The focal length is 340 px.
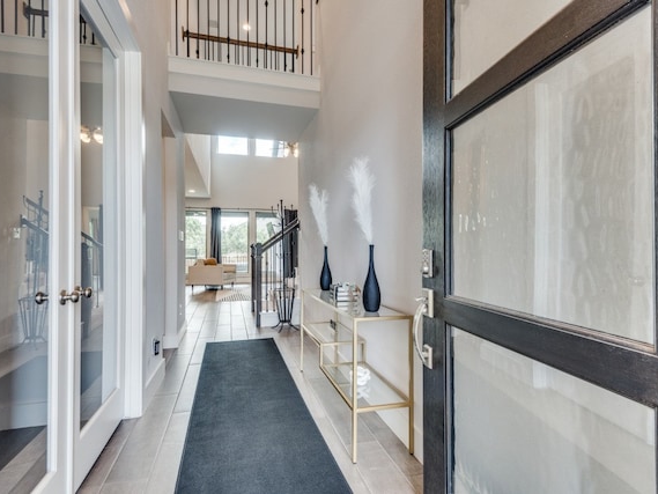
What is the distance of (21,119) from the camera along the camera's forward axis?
1.21 m

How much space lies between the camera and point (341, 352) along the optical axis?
288cm

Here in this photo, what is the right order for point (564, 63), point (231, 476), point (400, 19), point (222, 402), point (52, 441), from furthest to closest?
point (222, 402) → point (400, 19) → point (231, 476) → point (52, 441) → point (564, 63)

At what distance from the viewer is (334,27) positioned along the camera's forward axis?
3144mm

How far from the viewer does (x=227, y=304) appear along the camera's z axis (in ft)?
21.2

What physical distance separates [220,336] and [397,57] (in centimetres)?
357

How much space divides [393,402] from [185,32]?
459 cm

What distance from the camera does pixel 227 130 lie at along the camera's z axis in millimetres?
4210

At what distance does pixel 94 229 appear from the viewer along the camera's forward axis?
179cm

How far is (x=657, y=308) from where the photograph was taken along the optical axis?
574 millimetres

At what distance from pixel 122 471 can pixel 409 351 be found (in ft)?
5.10

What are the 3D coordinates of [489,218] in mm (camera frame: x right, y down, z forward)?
(470, -85, 1007)

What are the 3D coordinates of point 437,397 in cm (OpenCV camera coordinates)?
(36, 50, 114)

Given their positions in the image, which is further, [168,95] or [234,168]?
[234,168]

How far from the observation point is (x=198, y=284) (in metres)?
8.50

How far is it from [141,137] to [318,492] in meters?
2.25

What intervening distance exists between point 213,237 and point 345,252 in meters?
8.06

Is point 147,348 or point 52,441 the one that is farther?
point 147,348

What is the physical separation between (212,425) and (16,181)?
5.41ft

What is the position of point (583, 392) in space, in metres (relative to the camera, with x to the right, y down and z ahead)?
(0.54, 0.31, 0.73)

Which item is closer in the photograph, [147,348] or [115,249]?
[115,249]

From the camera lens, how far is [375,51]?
7.38 feet

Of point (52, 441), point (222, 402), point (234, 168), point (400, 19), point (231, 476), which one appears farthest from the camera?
point (234, 168)
